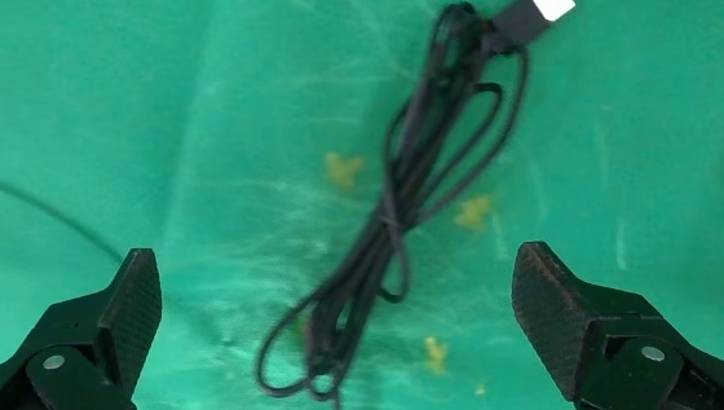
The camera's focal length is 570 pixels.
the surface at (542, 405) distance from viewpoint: 249 millimeters
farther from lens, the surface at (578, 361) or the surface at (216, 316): the surface at (216, 316)
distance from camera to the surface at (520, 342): 240 millimeters
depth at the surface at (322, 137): 201 millimeters
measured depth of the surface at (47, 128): 172 millimeters
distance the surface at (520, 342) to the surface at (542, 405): 33 millimeters
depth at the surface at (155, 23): 178 millimeters
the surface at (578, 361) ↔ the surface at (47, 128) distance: 165 millimeters
